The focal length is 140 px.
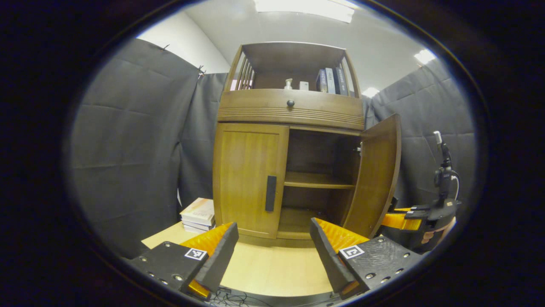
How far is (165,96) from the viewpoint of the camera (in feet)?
2.444

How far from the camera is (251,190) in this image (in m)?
0.498

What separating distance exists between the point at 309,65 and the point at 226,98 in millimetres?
594

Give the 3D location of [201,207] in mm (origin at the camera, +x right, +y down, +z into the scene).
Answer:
(-397, 335, 655)

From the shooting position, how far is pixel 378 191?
295mm

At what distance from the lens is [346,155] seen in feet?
1.894

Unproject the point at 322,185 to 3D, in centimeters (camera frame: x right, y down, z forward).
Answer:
(19.4, 12.8, 47.6)

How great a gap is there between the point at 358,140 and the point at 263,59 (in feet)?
2.473

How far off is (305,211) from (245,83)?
3.161ft

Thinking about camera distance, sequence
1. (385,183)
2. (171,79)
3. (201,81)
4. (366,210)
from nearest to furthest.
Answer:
(385,183) → (366,210) → (171,79) → (201,81)

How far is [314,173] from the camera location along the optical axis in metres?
0.752

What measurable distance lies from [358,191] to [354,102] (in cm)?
38.9

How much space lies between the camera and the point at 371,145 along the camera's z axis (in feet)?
1.183

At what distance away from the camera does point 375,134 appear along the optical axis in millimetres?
339

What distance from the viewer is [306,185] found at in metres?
0.483

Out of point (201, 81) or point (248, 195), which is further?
point (201, 81)

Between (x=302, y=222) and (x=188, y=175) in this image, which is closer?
(x=302, y=222)

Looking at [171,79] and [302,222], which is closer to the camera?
[302,222]

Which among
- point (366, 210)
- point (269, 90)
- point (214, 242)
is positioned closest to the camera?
point (214, 242)

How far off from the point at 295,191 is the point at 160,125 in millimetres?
1127

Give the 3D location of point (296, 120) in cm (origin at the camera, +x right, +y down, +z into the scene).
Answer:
(9.0, -14.2, 46.8)

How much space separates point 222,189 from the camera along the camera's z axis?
512 mm

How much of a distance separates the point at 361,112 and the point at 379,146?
0.194m
